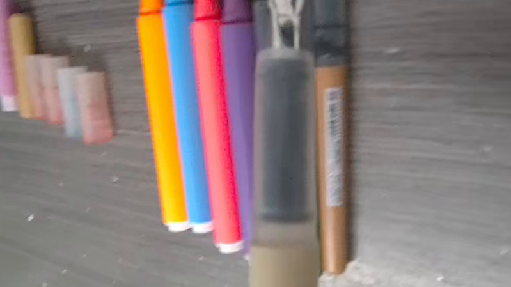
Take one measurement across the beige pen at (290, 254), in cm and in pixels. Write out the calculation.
Physical size ≈ 1.2 cm
Opposite edges: (251, 253), (319, 255)
Size in pixels = sqrt((319 - 251)^2 + (255 - 253)^2) = 68 px
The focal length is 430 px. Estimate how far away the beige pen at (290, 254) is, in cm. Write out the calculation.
Depth = focal length * physical size / size in pixels = 430 * 1.2 / 68 = 7.6 cm
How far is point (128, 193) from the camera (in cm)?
25.3
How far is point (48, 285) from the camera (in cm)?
34.0
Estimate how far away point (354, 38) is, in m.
0.154
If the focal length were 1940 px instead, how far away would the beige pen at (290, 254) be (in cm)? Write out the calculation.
Depth = focal length * physical size / size in pixels = 1940 * 1.2 / 68 = 34.2 cm
